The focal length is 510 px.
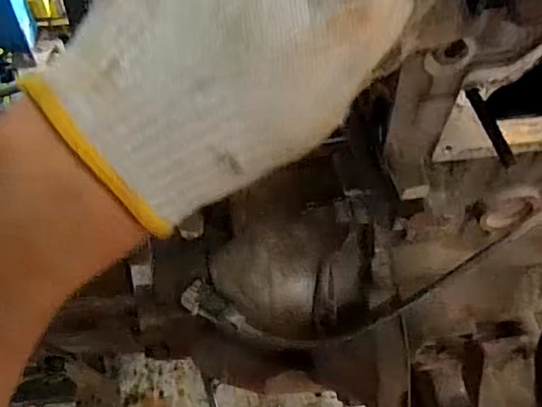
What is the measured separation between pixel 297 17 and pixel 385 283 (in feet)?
0.851

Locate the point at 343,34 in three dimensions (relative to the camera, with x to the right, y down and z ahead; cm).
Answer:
(1.9, -4.7, 15.6)

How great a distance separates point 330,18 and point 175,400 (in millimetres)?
637

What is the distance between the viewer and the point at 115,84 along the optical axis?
0.513 ft

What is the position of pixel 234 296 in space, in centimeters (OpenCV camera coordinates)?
(-2.9, 7.2, 39.0)

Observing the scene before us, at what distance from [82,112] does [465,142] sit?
9.27 inches

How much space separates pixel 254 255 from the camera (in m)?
0.390

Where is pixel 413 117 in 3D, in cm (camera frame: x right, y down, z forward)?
(7.7, -4.6, 30.7)

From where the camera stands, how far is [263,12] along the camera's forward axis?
151 mm

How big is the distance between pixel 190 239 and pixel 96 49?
0.816 feet

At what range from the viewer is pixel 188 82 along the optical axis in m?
0.154

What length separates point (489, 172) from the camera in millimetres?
385

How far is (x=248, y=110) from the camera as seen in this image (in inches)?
6.26

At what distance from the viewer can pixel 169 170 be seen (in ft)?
0.530

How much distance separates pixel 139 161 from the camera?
0.520ft

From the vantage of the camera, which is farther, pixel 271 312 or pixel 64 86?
pixel 271 312

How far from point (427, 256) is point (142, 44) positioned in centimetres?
34.2

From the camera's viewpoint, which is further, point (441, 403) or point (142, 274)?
point (441, 403)

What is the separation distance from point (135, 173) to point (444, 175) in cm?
26.8

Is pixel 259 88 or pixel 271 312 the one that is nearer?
pixel 259 88

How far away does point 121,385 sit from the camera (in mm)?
683

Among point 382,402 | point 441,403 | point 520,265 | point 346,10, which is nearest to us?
point 346,10

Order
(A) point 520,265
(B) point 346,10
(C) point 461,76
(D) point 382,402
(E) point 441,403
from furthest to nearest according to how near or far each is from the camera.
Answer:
(E) point 441,403 > (A) point 520,265 > (D) point 382,402 > (C) point 461,76 > (B) point 346,10
